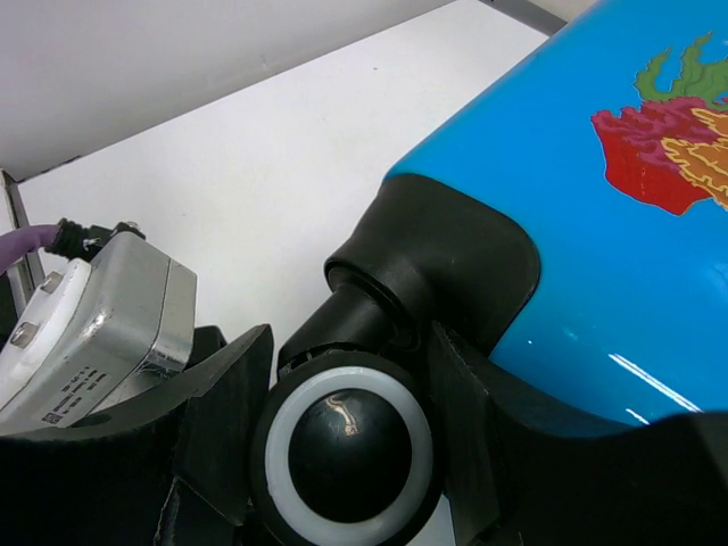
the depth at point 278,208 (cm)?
46.4 centimeters
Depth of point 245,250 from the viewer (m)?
0.435 meters
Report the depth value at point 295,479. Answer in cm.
10.3 centimeters
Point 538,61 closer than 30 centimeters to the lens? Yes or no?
yes
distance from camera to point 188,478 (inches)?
3.1 inches
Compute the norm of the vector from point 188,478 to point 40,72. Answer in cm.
60.3 centimeters
